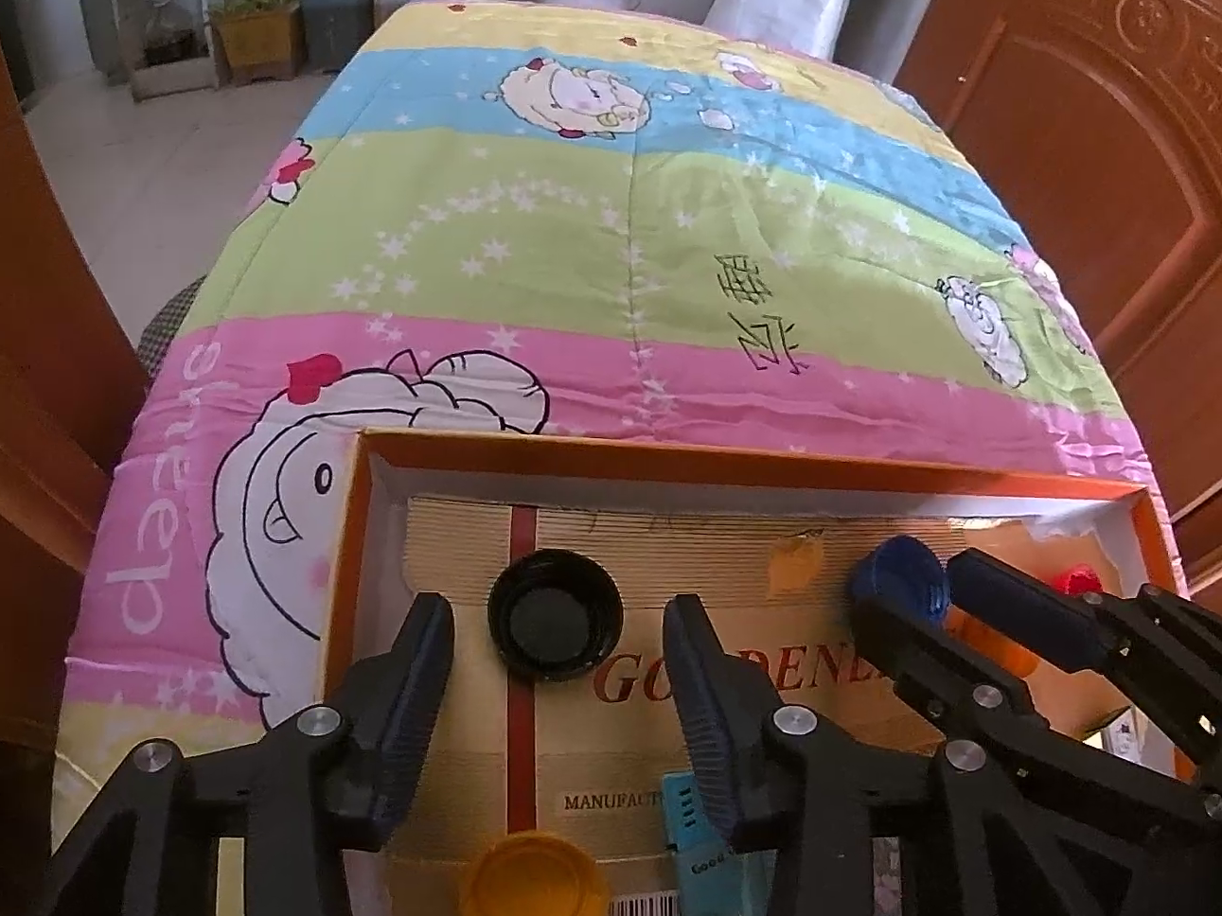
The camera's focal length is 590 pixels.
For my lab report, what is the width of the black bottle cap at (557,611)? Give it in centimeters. approximately 3.1cm
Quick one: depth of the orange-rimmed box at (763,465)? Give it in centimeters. approximately 13.4cm
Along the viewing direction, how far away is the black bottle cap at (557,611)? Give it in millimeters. approximately 133mm
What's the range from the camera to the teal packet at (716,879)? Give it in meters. approximately 0.097m
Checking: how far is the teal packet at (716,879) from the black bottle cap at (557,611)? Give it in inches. approximately 2.9in
